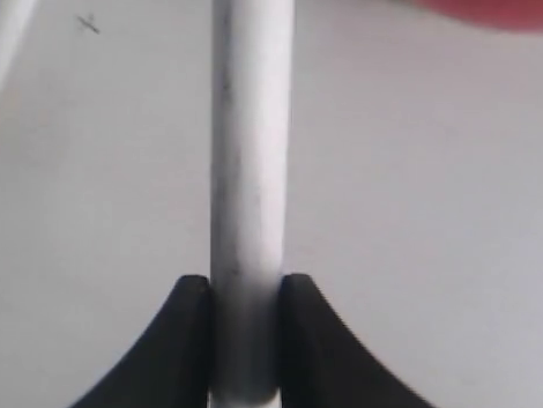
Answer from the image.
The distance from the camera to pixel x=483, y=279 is 23.1 cm.
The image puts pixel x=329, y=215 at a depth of 22.3 cm.
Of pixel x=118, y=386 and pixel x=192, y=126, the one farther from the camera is pixel x=192, y=126.
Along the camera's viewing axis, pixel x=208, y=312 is 10.3 cm out.
